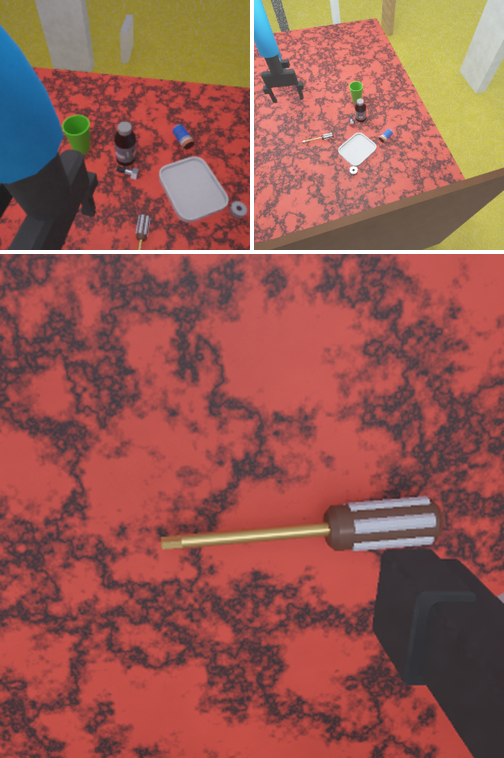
How far does the camera sit from the screwdriver at (x=342, y=528)? Report lengths in cm. A rough figure will do. Say it as you would aloud. Answer: thirty-three centimetres
Depth order question: does the spot at pixel (x=259, y=594) come after the spot at pixel (x=106, y=347) going away from the camera? Return a boolean. Answer: true
The screwdriver at (x=342, y=528) from the spot at pixel (x=141, y=556), distance? Report lengths in cm. A rough figure will do. Say it as you would aloud. Answer: ten centimetres
